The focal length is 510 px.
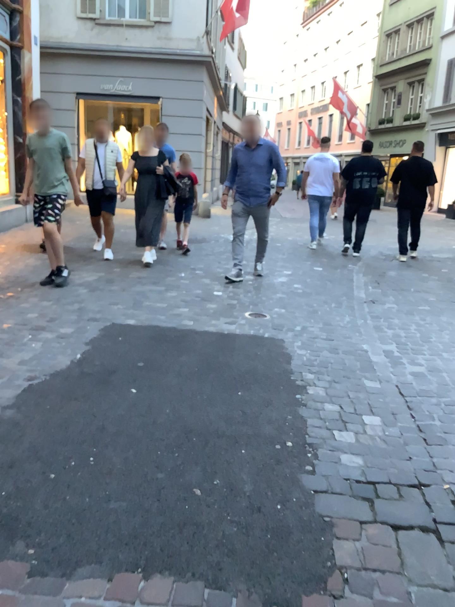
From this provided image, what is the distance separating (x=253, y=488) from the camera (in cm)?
192

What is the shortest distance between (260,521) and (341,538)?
0.89 ft

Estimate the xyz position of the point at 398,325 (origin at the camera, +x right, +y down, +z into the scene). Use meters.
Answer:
(1.43, 0.23, 4.23)

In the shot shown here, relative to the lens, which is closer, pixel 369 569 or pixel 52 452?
pixel 369 569

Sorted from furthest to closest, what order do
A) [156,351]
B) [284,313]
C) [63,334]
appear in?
1. [284,313]
2. [63,334]
3. [156,351]

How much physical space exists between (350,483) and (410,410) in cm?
84

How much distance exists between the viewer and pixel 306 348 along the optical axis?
3516mm

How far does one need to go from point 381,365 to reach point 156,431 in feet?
5.55

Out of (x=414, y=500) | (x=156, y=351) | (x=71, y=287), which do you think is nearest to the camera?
(x=414, y=500)

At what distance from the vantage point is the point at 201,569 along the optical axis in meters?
1.54

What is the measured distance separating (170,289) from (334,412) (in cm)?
259

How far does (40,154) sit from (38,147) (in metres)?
0.07

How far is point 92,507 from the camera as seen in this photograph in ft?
5.70

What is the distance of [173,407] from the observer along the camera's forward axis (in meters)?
2.51

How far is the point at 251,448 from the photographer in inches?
86.7

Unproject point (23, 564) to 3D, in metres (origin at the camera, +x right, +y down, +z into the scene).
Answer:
(-0.59, 0.78, 1.49)

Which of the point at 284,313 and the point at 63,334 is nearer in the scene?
the point at 63,334

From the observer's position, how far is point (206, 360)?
3.16 m

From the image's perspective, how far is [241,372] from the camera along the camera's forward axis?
3.02 meters

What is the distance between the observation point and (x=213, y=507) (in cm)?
179

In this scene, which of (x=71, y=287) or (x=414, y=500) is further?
(x=71, y=287)

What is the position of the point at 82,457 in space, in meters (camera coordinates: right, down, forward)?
(-0.57, 0.64, 2.03)

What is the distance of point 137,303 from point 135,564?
2928 mm
